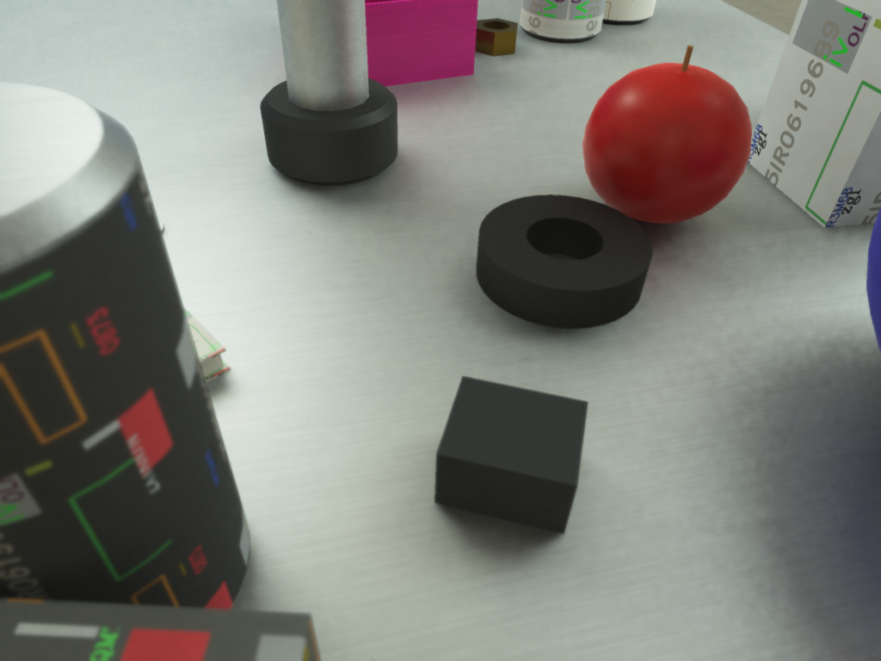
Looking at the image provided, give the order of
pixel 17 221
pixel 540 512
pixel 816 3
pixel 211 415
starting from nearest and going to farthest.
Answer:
pixel 17 221
pixel 211 415
pixel 540 512
pixel 816 3

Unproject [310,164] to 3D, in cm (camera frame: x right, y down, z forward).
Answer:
(-6.5, -8.3, 32.8)

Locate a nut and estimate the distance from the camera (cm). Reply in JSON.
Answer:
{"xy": [495, 37], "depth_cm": 48.4}

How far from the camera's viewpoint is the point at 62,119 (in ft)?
0.35

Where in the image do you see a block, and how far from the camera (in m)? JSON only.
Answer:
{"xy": [511, 454], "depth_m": 0.182}

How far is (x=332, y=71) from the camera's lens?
312 millimetres

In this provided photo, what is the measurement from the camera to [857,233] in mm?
318

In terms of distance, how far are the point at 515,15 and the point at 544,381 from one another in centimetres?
45.0

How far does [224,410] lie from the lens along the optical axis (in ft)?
0.73

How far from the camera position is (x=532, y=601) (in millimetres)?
174

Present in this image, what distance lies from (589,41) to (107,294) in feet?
1.68

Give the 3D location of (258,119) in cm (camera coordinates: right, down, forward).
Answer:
(-11.0, -12.8, 39.8)

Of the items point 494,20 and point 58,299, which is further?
point 494,20

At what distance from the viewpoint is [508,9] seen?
0.59 metres

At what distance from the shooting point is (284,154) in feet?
1.08

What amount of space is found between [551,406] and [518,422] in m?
0.01

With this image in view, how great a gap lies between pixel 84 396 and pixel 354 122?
245mm

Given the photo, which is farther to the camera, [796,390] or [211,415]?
[796,390]

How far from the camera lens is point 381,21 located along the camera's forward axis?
41.5cm
